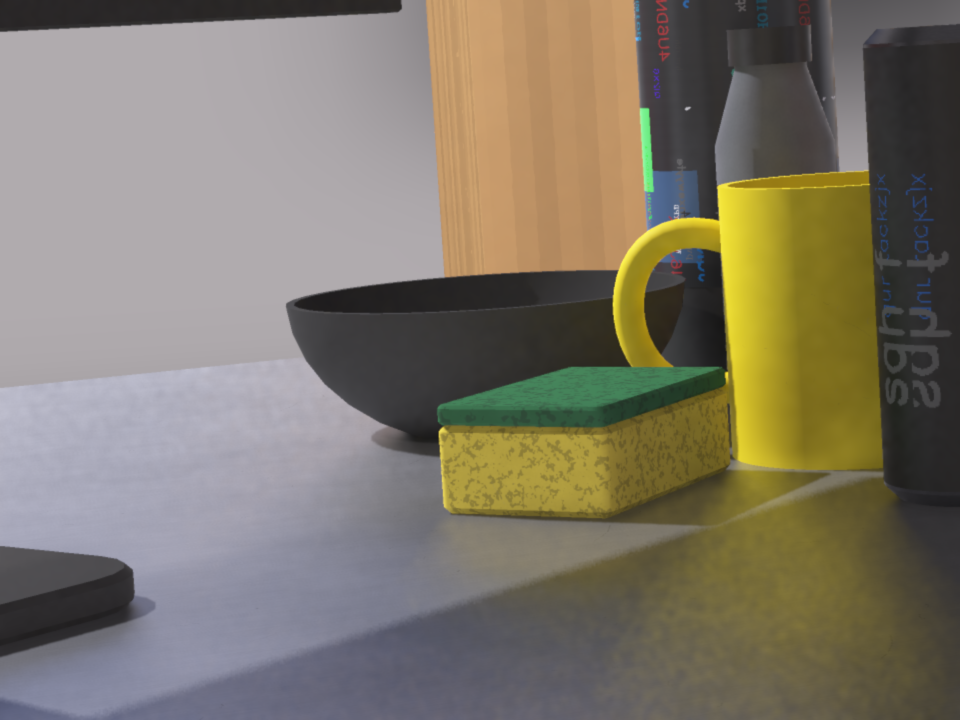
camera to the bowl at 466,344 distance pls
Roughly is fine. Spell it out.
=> Ninety-one centimetres.
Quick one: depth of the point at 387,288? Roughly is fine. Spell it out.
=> One hundred three centimetres.
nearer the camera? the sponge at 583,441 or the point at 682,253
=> The sponge at 583,441.
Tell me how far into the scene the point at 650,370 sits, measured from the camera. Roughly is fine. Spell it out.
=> Eighty-five centimetres.
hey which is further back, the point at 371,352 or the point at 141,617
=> The point at 371,352.
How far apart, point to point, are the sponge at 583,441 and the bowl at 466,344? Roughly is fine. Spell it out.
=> Fourteen centimetres.
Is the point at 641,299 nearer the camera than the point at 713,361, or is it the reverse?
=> The point at 641,299.
